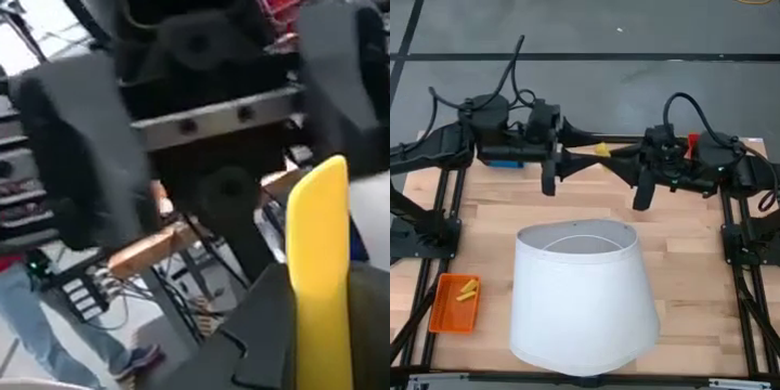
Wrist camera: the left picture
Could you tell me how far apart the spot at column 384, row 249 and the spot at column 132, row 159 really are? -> 272 cm.
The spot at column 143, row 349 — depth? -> 283 cm.
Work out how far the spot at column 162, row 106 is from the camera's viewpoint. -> 18 cm.
